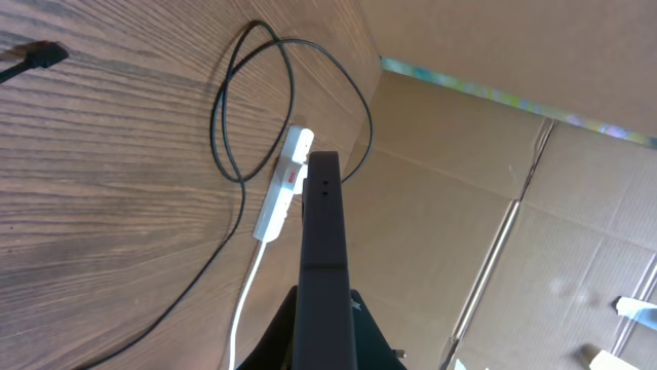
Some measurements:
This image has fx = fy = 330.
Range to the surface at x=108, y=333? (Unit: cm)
Maybe 35.4 cm.
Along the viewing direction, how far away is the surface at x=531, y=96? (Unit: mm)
The camera is 779 mm from the surface at x=531, y=96.
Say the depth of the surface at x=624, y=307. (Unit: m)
It's roughly 0.745 m from the lens.
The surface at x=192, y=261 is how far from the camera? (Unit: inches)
It's about 17.5 in away.
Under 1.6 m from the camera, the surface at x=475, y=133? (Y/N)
Y.
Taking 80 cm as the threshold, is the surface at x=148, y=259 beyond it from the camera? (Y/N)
N.
